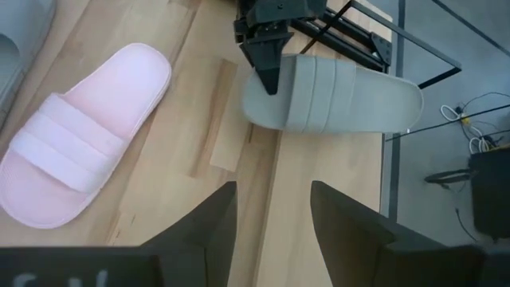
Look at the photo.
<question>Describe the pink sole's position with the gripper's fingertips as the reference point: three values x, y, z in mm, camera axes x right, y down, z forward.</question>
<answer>(-179, -80, 209)</answer>
